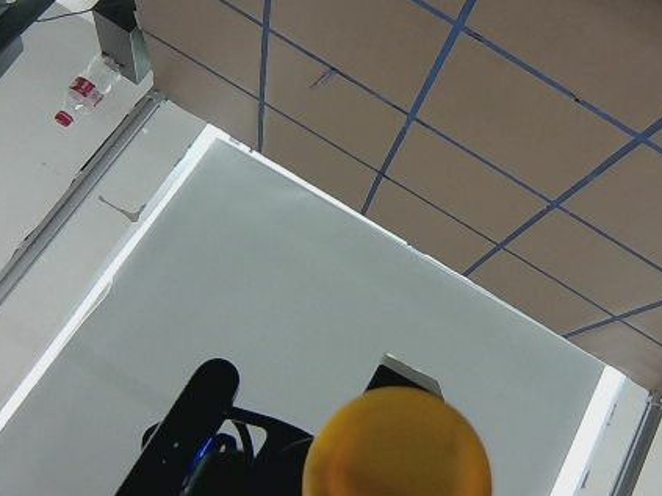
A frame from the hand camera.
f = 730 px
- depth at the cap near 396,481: 15 centimeters
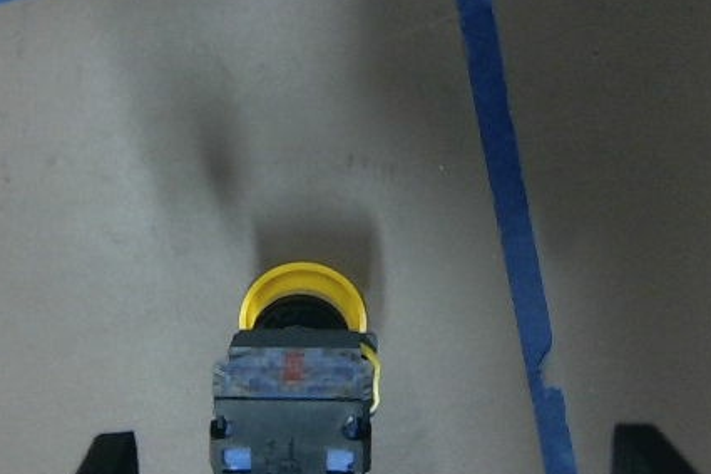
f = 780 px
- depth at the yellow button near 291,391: 17 centimeters
